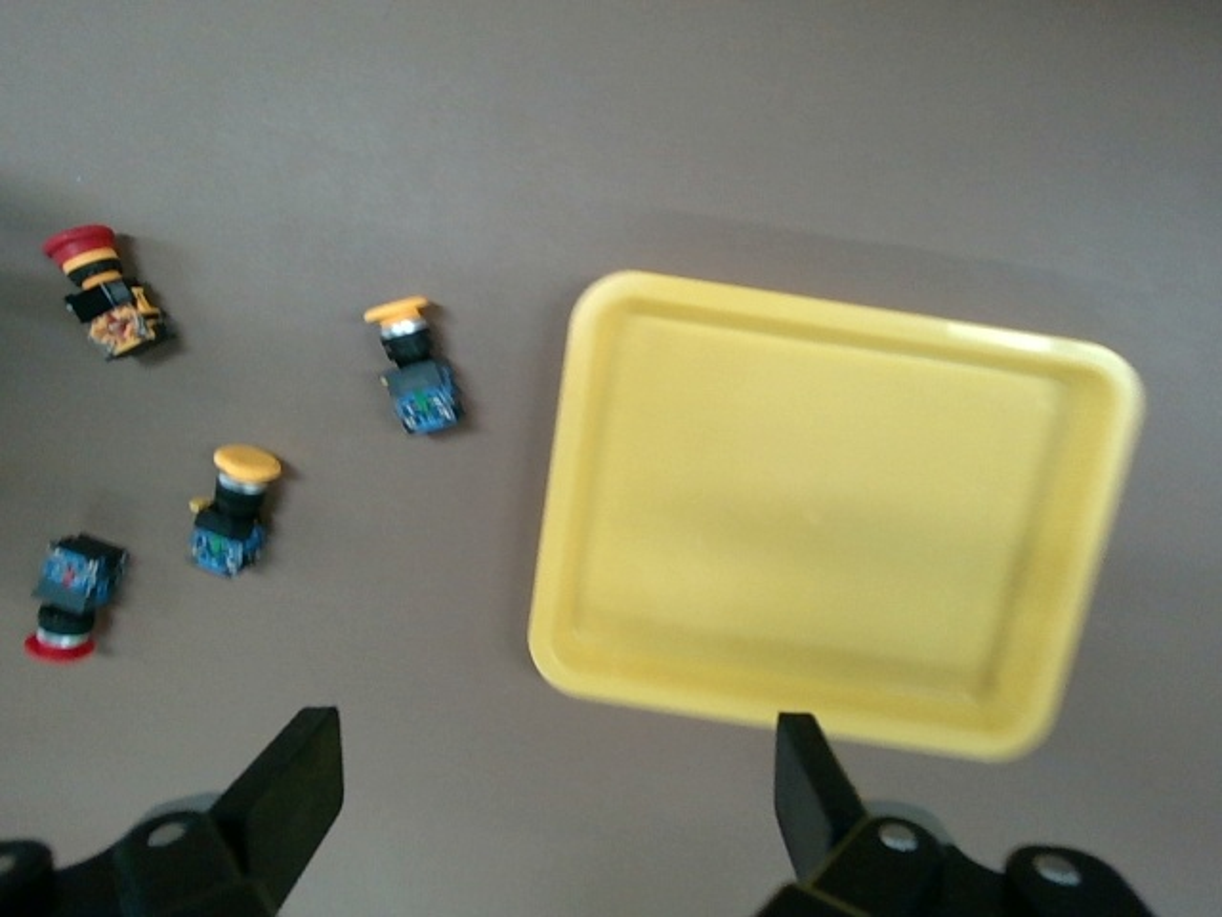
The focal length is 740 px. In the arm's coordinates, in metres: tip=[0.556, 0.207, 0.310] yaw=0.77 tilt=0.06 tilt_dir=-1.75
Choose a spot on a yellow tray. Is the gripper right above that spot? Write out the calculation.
Yellow tray: at (833, 511)
Going straight down, the gripper lands at: (619, 480)
Gap right in the image: about 0.136 m
Gap up in the image: about -0.022 m
Image right, in the arm's axes = (cos(yaw), sin(yaw)) = (cos(0.77), sin(0.77)) = (0.718, 0.696)
Image up, in the arm's axes = (-sin(yaw), cos(yaw)) = (-0.696, 0.718)
Move = gap right * image right + gap up * image up = 0.136 * (0.718, 0.696) + (-0.022) * (-0.696, 0.718) = (0.113, 0.079) m
New position = tip + move = (0.556, 0.207) + (0.113, 0.079) = (0.669, 0.286) m
Length of the move = sqrt(0.113^2 + 0.079^2) = 0.138 m
Lined up (within 0.02 m)? 0.138 >= 0.02, so no
